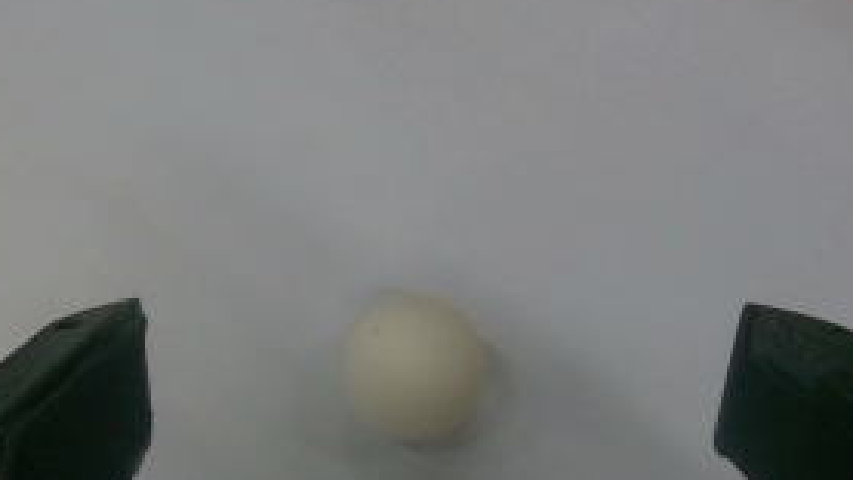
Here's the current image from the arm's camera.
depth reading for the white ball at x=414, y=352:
16.8 centimetres
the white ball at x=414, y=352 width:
3.6 centimetres
